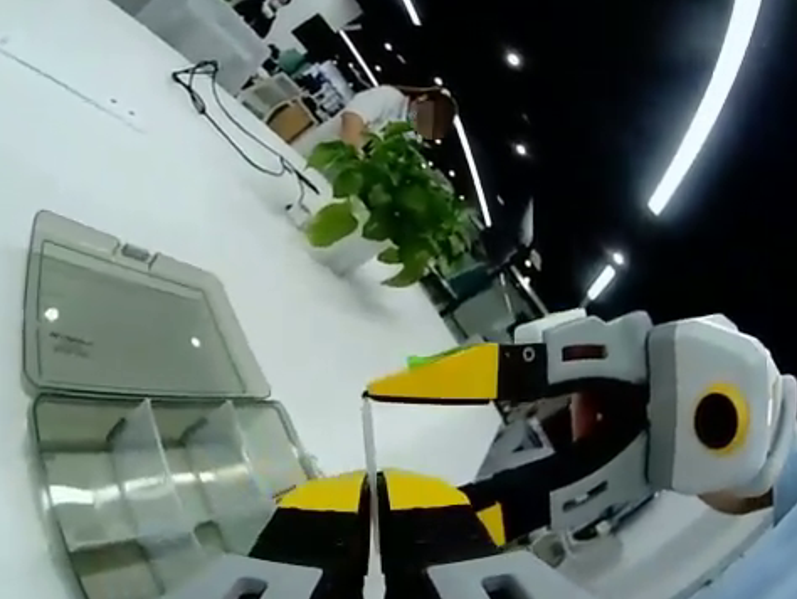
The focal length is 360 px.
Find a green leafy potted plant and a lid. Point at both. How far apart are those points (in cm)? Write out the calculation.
Green leafy potted plant: pixel (387, 189), depth ≈ 59.2 cm
Lid: pixel (121, 320), depth ≈ 16.4 cm
Difference across the image ≈ 27.8 cm
Depth difference = 59.2 − 16.4 = 42.8 cm
Distance = √(difference across the image² + depth difference²) = √(27.8² + 42.8²) = 51.0 cm
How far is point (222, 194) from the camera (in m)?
0.443
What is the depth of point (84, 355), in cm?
12.8
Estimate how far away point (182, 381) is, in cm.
18.2
